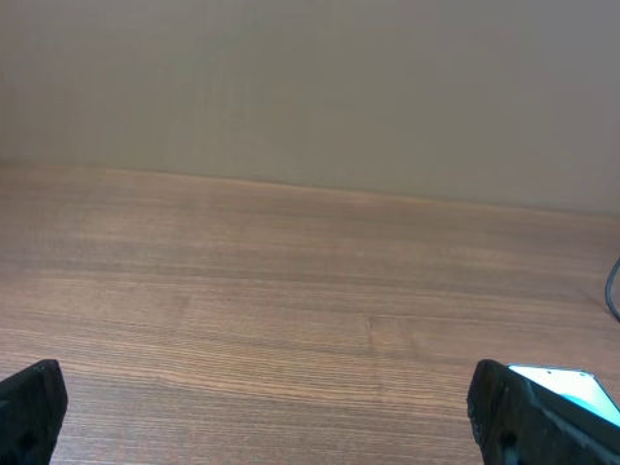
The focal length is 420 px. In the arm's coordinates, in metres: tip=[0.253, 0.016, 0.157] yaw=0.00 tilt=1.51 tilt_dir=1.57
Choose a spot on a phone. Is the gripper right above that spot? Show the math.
Phone: at (571, 382)
Where the gripper would land: below the image
Gap right in the image ≈ 0.246 m
Gap up in the image ≈ 0.156 m
Image right, in the arm's axes = (cos(yaw), sin(yaw)) = (cos(0.00), sin(0.00)) = (1.000, 0.000)
Image up, in the arm's axes = (-sin(yaw), cos(yaw)) = (0.000, 1.000)
Move = gap right · image right + gap up · image up = 0.246 · (1.000, 0.000) + 0.156 · (0.000, 1.000) = (0.246, 0.156) m
New position = tip + move = (0.253, 0.016) + (0.246, 0.156) = (0.499, 0.172) m
Length of the move = √(0.246² + 0.156²) = 0.291 m
Lined up (within 0.02 m)? 0.291 ≥ 0.02, so no
